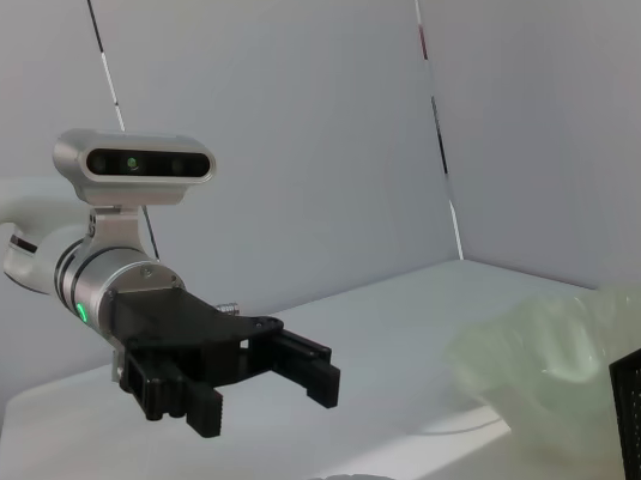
Of the surface at column 403, row 398 and the surface at column 367, row 73, the camera is closer to the surface at column 403, row 398.
The depth of the surface at column 243, row 273 is 909mm.
Measured point to point, the surface at column 367, row 73 and the surface at column 301, row 127 are 112mm apart.
From the lens, the surface at column 133, row 13 is about 815mm away.
The surface at column 227, row 219 appears at a camera distance of 891mm.
The picture puts the surface at column 430, row 260 at a depth of 997mm.
The Euclidean distance from the surface at column 227, row 219 to the surface at column 243, row 273 measures 72mm.
In camera coordinates, the surface at column 301, row 127 has a depth of 903mm.
